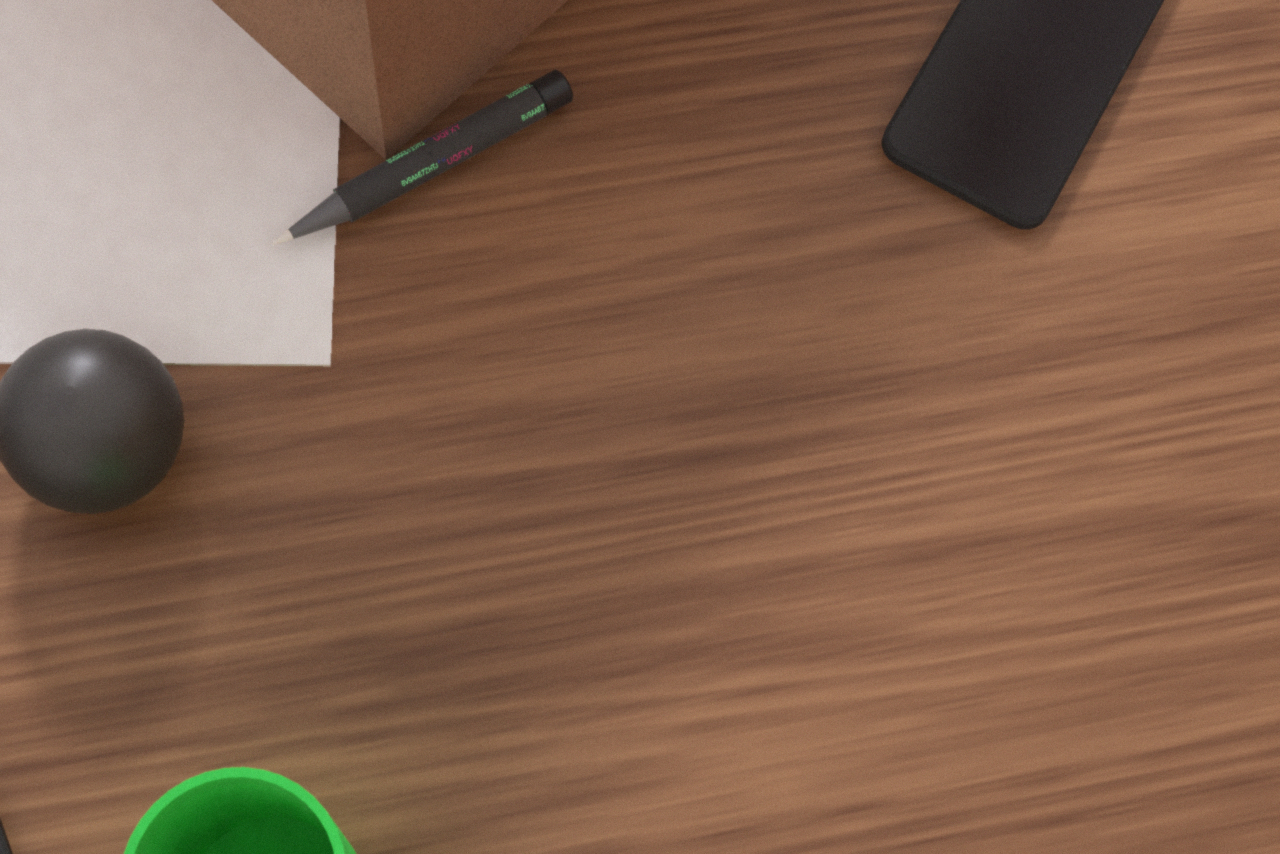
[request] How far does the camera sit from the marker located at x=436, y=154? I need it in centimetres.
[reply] 74.8
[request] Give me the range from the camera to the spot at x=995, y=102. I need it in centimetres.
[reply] 78.2
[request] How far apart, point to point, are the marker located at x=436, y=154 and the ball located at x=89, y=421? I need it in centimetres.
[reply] 17.8
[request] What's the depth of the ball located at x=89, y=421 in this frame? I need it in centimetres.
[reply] 65.5
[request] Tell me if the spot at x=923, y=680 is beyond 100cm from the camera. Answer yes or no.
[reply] No
